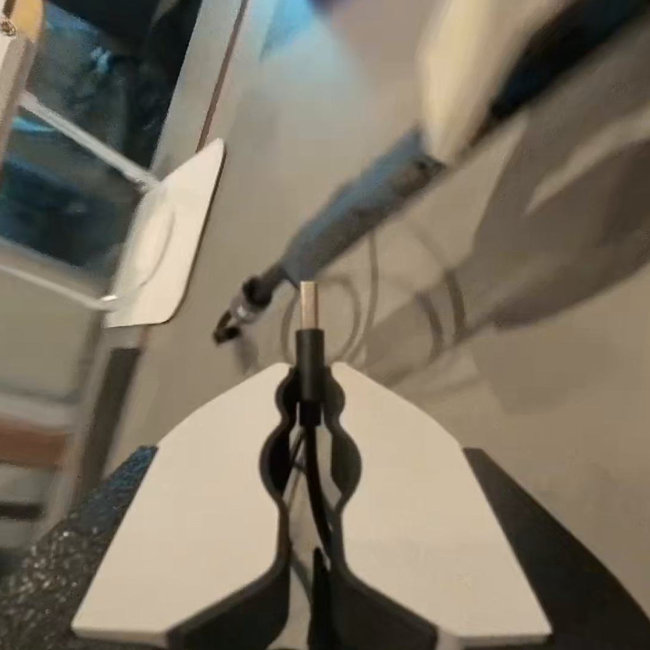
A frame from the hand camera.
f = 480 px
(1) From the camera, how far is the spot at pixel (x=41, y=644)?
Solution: Looks like 54 mm.
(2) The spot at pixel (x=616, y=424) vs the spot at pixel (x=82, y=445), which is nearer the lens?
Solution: Closer: the spot at pixel (x=616, y=424)
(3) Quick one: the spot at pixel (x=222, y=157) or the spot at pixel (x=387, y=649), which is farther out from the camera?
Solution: The farther one is the spot at pixel (x=222, y=157).
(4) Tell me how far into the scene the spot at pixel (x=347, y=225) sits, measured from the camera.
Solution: About 146 mm from the camera.
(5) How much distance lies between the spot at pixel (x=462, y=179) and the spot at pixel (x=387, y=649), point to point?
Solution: 183 mm
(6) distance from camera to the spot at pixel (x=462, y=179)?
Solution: Somewhere near 209 mm.
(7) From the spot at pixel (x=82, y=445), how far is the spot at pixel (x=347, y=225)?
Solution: 491 mm
